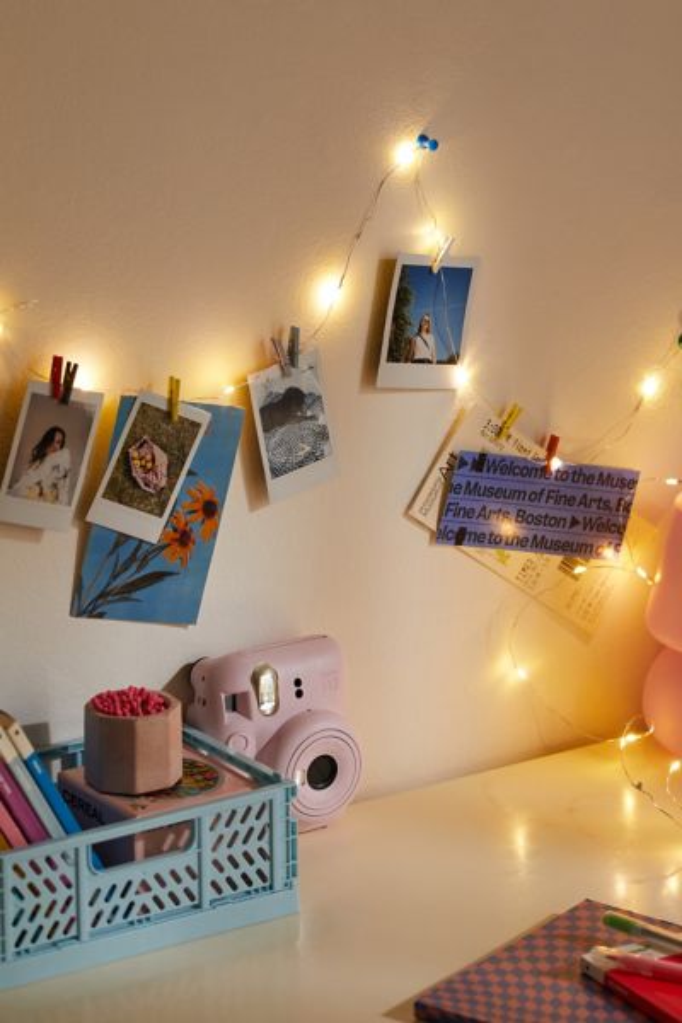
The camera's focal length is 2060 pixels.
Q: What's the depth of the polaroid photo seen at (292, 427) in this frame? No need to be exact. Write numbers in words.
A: One hundred twenty-nine centimetres
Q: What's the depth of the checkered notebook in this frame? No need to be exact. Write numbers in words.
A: One hundred thirteen centimetres
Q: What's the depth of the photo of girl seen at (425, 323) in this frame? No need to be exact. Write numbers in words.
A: One hundred thirty-four centimetres
